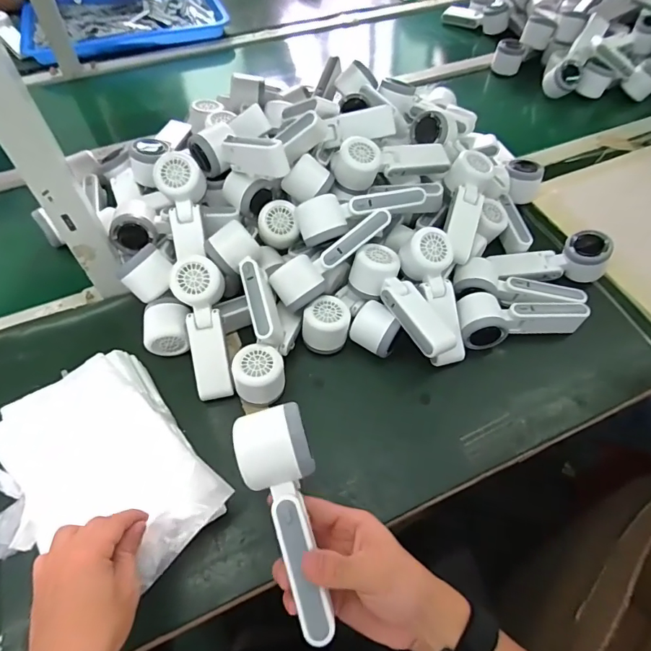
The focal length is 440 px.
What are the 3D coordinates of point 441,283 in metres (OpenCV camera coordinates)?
(0.144, -0.053, 0.552)

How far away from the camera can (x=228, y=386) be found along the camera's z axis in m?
0.52

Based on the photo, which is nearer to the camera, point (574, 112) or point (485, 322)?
point (485, 322)

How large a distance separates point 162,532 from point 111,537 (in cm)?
6.0

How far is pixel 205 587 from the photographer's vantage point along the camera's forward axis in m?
0.42

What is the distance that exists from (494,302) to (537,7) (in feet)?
2.92

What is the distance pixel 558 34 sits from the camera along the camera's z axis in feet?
3.02

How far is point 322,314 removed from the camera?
53.8 cm

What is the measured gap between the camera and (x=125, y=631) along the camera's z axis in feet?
1.09

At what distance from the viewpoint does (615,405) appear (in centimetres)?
51.9

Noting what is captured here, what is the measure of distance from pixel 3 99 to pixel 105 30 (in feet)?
2.81

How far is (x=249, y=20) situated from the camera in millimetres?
1183

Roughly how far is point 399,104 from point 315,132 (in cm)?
22.0

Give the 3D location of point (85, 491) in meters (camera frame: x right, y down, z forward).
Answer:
(-0.233, 0.161, 0.430)

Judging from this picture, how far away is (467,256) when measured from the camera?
583 millimetres

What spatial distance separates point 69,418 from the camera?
0.47 m

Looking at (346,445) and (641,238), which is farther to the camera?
(641,238)

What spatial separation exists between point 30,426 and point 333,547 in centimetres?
34.5

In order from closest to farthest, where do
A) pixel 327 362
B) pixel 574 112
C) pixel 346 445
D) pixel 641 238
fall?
pixel 346 445, pixel 327 362, pixel 641 238, pixel 574 112

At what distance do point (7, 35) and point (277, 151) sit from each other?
3.121 feet

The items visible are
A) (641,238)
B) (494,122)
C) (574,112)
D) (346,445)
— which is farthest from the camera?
(494,122)

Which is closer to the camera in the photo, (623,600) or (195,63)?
(623,600)

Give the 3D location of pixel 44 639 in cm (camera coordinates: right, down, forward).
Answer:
(-19.6, 21.8, 30.9)
